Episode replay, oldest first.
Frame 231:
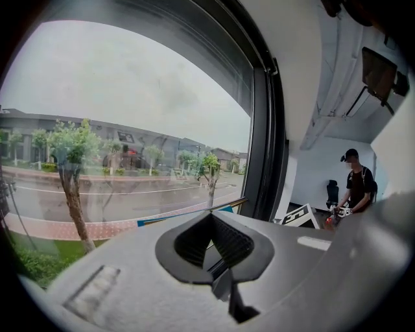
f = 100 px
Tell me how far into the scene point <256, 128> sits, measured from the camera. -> Roughly 0.348m
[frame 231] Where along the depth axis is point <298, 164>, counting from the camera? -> Roughly 2.066m
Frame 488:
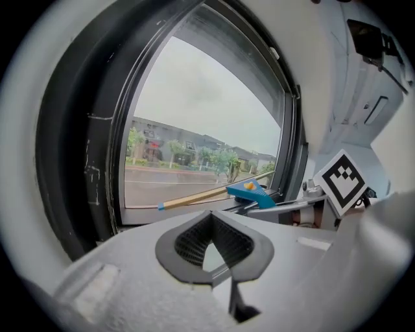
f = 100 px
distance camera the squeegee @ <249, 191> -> Roughly 0.168m
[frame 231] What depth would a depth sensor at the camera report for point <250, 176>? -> Roughly 0.356m
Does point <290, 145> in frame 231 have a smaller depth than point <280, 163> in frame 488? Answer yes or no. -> No
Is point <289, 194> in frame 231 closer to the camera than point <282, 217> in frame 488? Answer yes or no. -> No
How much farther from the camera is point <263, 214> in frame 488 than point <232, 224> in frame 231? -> 0.057m
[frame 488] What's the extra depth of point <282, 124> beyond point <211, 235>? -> Roughly 0.469m
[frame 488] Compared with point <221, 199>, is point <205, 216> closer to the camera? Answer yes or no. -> Yes
